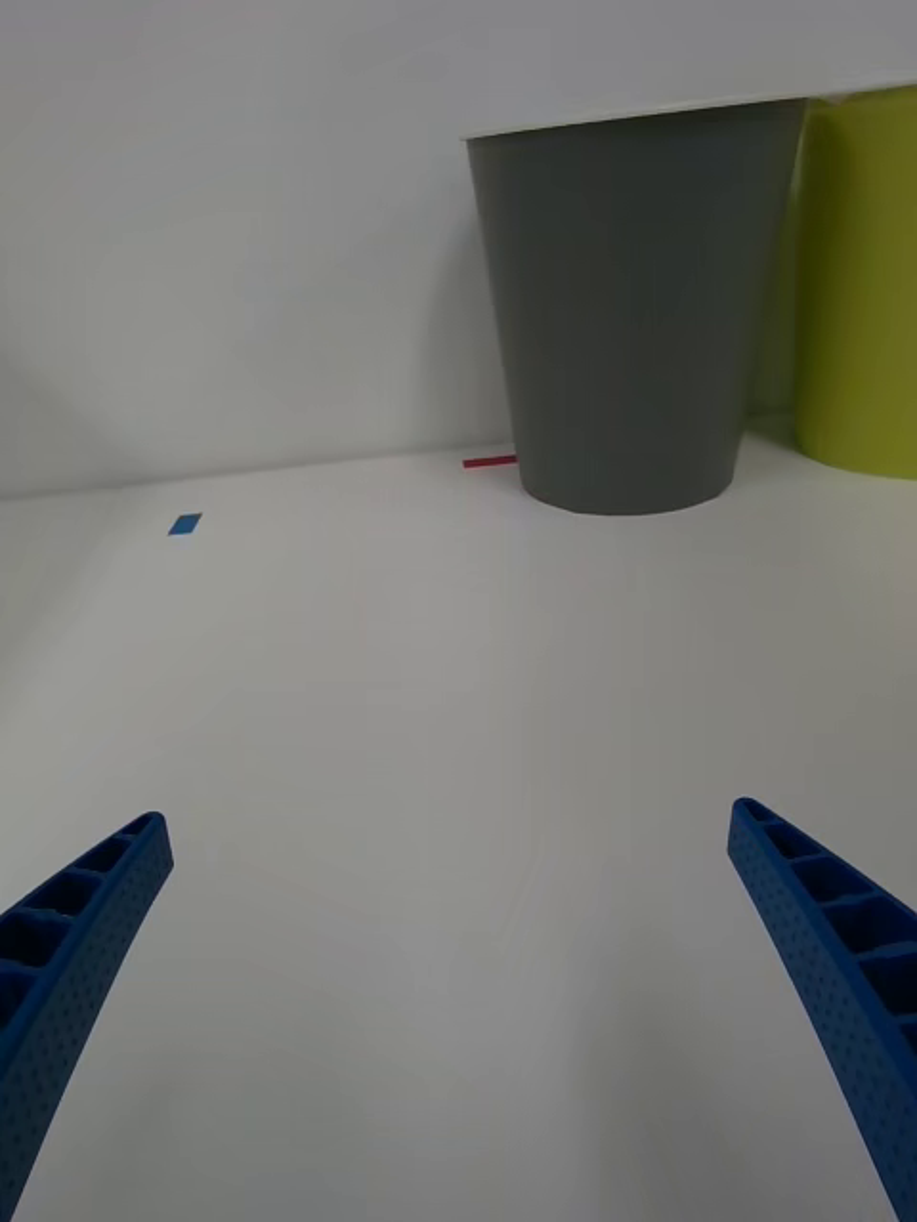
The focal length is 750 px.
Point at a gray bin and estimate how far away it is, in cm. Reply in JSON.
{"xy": [629, 298], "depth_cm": 42.0}
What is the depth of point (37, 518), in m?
0.619
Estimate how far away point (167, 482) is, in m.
0.662
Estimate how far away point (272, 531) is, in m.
0.542
